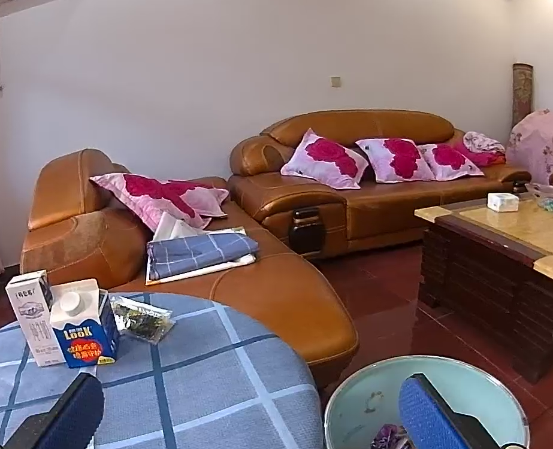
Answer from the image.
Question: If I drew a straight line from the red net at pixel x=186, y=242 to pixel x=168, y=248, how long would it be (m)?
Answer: No red net in this image.

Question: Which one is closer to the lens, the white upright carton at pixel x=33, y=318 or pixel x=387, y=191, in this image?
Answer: white upright carton at pixel x=33, y=318

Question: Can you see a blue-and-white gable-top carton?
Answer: Yes.

